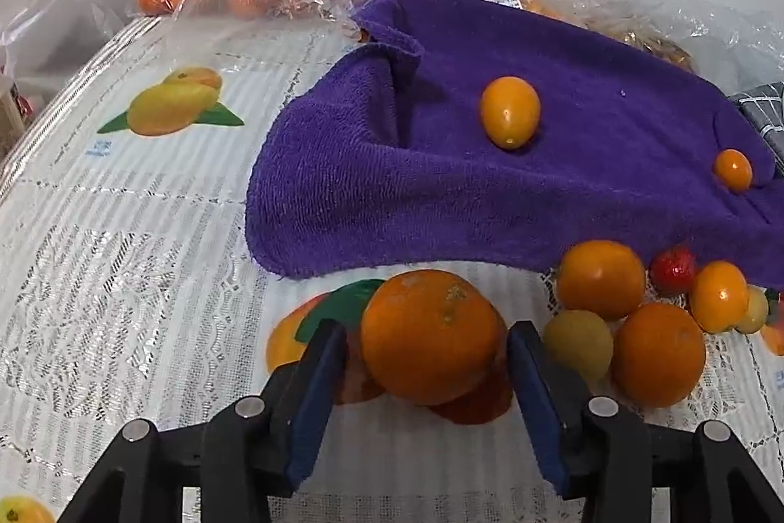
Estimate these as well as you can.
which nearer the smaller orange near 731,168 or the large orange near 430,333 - the large orange
